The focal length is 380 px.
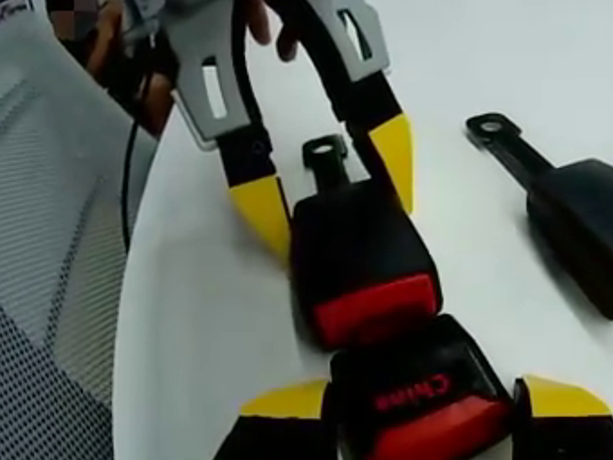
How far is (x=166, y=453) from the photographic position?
135mm

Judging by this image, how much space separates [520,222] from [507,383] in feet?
0.268

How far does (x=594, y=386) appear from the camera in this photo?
9.8cm

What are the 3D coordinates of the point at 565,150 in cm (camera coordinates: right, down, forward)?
(15.1, -4.8, 18.4)

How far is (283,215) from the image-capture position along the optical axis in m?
0.171

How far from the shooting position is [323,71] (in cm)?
17.5

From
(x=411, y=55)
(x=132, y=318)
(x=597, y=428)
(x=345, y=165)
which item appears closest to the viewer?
(x=597, y=428)

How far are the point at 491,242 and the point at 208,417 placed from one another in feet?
0.483

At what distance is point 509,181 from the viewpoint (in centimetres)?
18.0

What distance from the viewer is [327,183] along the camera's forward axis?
0.213 metres

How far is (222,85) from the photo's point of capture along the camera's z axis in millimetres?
151

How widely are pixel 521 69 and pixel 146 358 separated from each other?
343 millimetres

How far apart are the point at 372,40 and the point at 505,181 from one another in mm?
102

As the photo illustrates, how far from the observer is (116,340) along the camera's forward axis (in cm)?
18.8

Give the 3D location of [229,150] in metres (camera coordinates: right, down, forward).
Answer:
(-0.034, -0.033, 0.161)

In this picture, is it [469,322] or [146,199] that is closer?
[469,322]

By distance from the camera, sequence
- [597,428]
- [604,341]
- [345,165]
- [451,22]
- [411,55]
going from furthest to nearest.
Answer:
[451,22] → [411,55] → [345,165] → [604,341] → [597,428]

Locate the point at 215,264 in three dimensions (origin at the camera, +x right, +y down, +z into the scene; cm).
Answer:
(-5.0, 1.8, 20.4)

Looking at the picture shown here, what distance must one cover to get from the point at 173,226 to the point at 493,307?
195 mm

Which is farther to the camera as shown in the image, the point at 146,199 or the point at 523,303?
the point at 146,199

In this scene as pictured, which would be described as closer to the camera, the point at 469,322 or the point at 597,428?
the point at 597,428

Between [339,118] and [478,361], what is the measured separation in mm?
130

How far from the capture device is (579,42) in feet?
0.948
